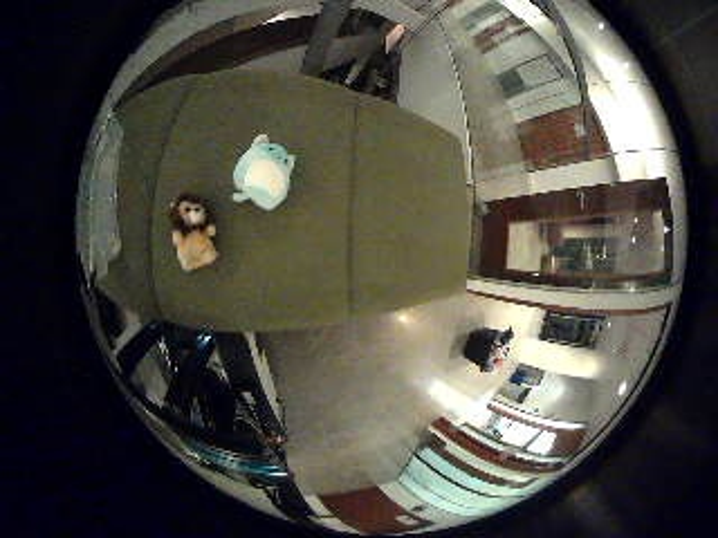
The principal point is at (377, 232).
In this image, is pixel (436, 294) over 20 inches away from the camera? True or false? True.
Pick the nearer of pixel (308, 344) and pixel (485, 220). pixel (308, 344)
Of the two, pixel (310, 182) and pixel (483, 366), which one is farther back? pixel (483, 366)
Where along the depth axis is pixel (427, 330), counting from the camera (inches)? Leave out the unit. 46.3
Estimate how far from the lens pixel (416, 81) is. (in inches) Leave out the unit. 108.0
